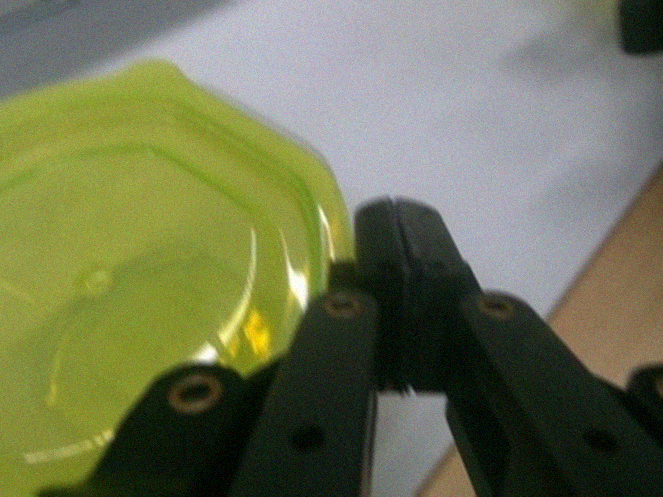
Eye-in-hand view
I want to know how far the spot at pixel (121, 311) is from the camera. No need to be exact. 15 cm.
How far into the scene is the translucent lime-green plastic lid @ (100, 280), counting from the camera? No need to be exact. 15 cm.
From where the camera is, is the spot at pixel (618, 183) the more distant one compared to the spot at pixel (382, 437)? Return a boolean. True
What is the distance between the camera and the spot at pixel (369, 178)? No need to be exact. 18 cm.
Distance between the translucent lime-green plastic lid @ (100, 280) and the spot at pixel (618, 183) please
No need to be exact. 21 cm.
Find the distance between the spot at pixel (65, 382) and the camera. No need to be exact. 13 cm.
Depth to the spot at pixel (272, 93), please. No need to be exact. 20 cm.
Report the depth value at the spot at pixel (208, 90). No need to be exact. 20 cm.
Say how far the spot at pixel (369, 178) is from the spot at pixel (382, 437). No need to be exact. 10 cm.
